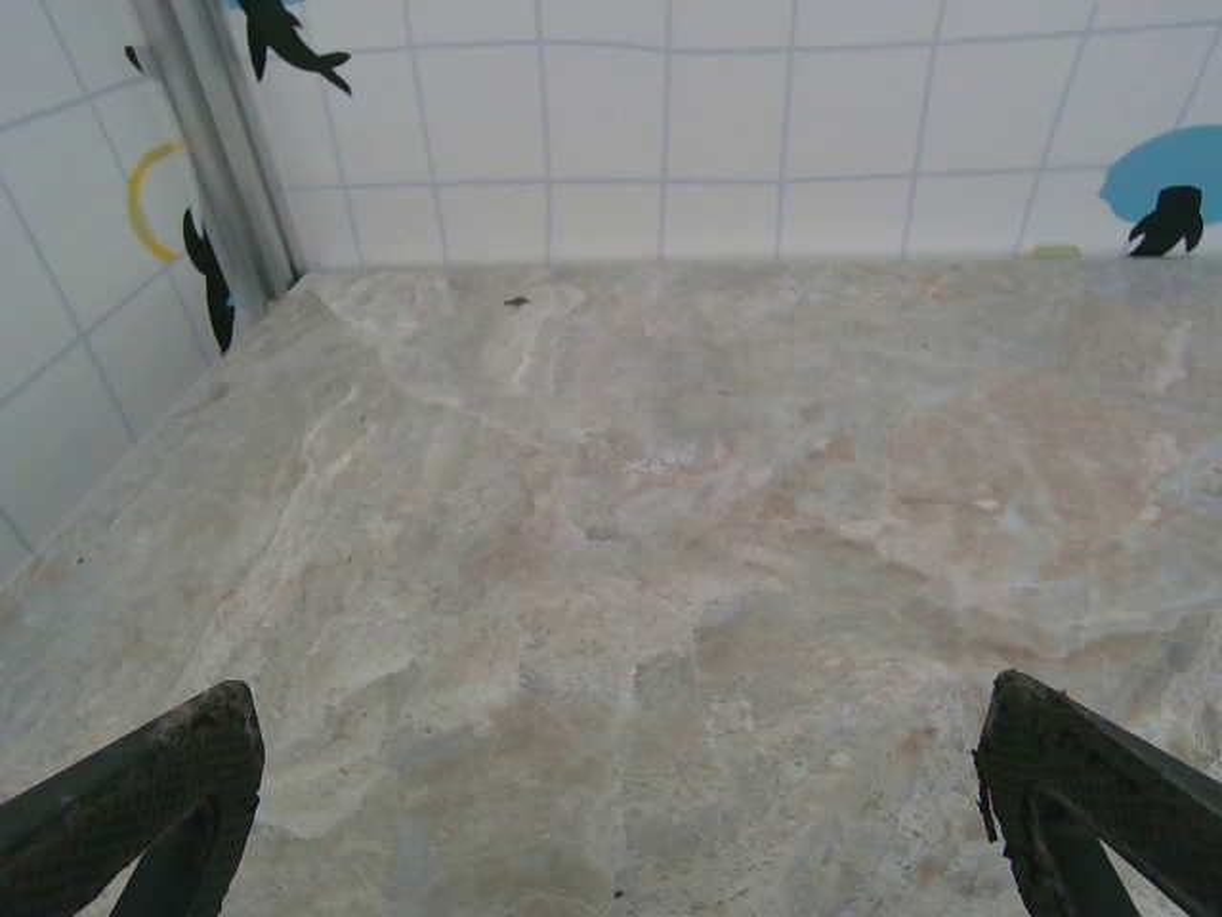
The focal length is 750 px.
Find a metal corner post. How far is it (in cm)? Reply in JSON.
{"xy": [193, 56], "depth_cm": 41.5}
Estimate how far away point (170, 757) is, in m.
0.08
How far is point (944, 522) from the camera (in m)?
0.27
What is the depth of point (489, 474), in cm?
30.3
